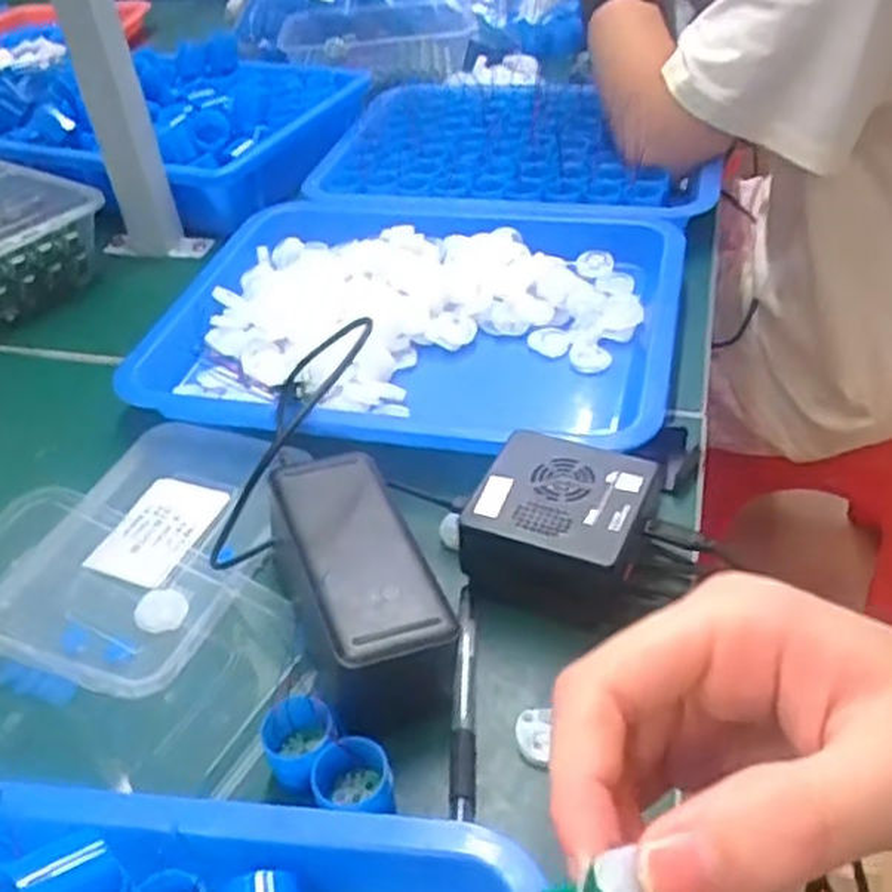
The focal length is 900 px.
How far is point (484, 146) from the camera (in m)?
0.747
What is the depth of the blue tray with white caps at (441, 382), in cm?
60.8
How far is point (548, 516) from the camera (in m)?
0.411
